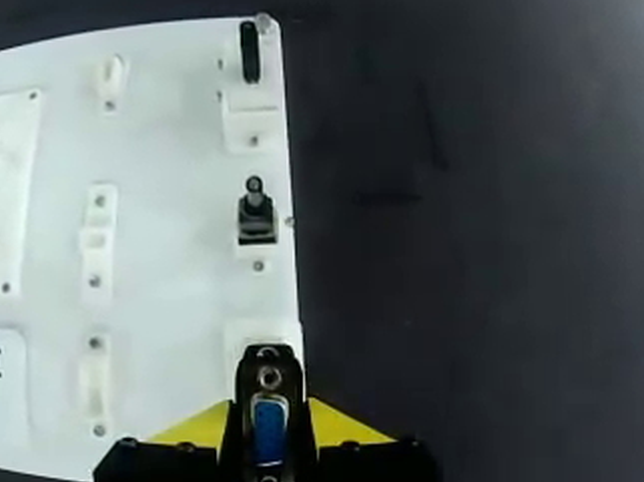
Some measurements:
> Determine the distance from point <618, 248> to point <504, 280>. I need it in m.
0.105 meters.
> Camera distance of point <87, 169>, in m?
0.192 meters.
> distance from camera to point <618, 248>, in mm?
237 millimeters.
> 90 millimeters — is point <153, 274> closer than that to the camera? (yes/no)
No.
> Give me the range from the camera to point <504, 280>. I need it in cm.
21.9 centimeters.
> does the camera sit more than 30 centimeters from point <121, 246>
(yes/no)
No.
